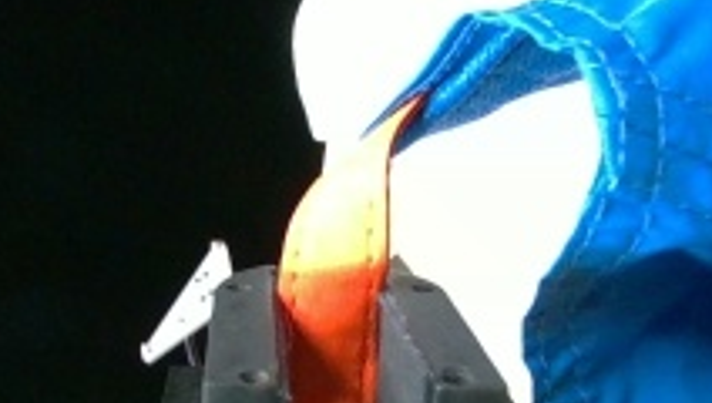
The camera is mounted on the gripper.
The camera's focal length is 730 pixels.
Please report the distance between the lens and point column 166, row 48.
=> 122.9 centimetres
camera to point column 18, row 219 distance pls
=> 111.7 centimetres
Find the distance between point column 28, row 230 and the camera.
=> 112.5 centimetres
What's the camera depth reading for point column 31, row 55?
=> 112.4 centimetres
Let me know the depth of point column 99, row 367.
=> 117.8 centimetres
